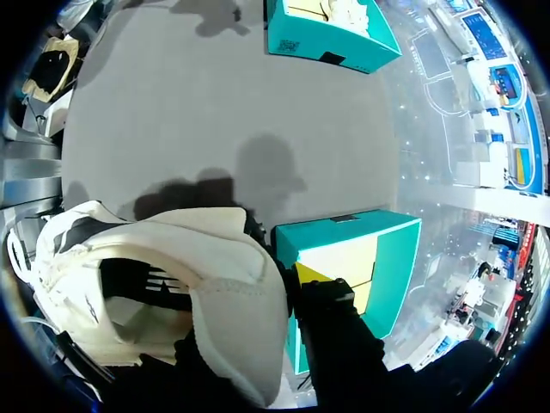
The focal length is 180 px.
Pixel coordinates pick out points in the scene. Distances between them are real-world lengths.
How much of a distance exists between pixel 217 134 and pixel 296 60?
0.260 meters

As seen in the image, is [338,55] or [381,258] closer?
[338,55]

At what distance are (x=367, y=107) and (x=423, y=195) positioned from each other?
36.8 cm

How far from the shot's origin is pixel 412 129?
17.74 inches

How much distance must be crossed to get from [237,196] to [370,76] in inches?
19.65

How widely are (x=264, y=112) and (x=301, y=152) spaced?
0.378ft

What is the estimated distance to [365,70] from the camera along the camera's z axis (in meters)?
0.370

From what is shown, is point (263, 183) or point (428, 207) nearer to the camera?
point (263, 183)

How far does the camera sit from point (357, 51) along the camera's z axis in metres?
0.289

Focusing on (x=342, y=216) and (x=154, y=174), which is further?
(x=342, y=216)

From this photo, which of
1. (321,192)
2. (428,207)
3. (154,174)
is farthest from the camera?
(428,207)

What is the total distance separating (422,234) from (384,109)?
1.526ft

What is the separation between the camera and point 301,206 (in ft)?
1.271

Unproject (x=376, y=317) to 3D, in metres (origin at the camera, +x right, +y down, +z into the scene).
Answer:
(0.308, 0.376, 0.422)

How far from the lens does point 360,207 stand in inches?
16.76

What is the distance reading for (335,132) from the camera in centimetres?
38.7

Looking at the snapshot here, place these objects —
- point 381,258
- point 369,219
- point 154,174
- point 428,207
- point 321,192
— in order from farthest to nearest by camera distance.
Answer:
point 428,207 > point 381,258 > point 321,192 > point 369,219 > point 154,174

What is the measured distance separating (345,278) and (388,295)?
0.473ft

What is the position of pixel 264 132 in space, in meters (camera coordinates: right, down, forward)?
(-0.030, -0.132, 0.351)

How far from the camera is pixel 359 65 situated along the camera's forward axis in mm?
353

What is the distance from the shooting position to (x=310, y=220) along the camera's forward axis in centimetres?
39.6

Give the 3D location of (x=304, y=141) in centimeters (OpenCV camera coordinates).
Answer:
(5.4, -12.1, 37.3)

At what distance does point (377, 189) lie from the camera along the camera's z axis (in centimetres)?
43.4
